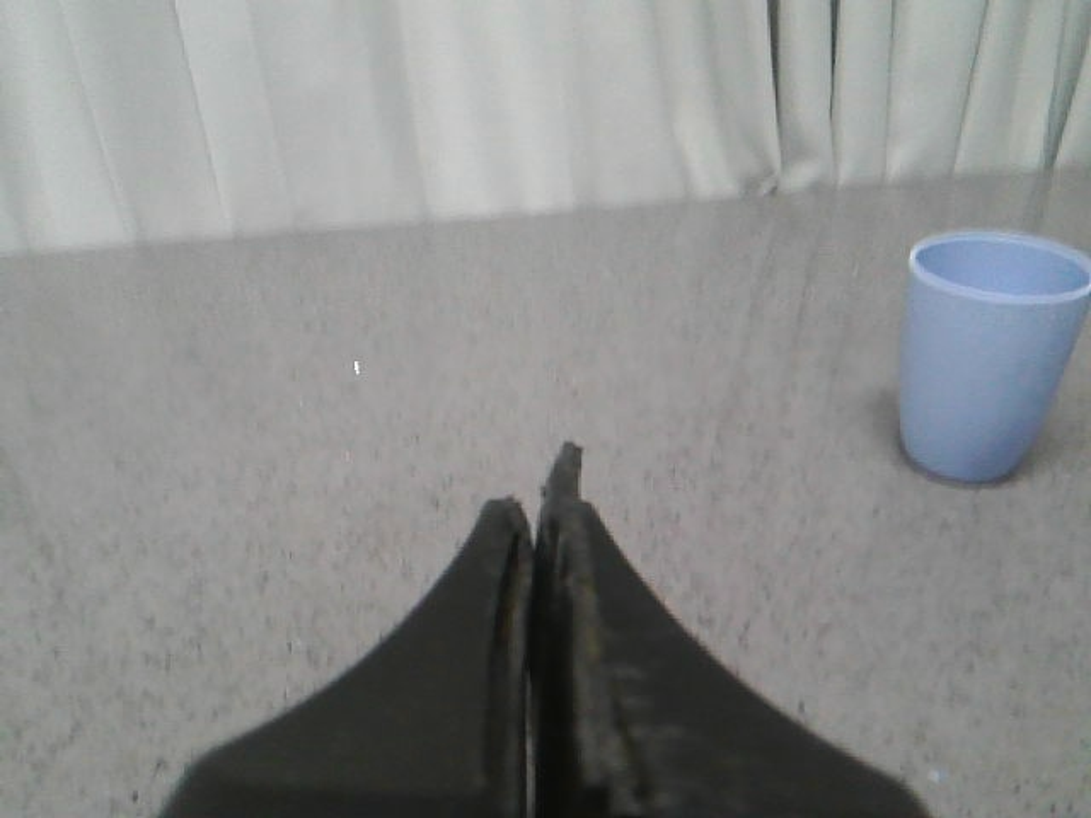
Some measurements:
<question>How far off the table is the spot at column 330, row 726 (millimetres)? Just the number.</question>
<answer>212</answer>
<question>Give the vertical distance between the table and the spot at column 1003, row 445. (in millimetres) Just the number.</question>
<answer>25</answer>
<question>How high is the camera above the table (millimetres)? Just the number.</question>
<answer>266</answer>
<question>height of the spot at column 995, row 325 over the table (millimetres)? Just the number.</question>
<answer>93</answer>
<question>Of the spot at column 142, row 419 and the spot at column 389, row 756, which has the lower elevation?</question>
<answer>spot at column 142, row 419</answer>
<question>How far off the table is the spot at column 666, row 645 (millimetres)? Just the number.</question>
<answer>202</answer>
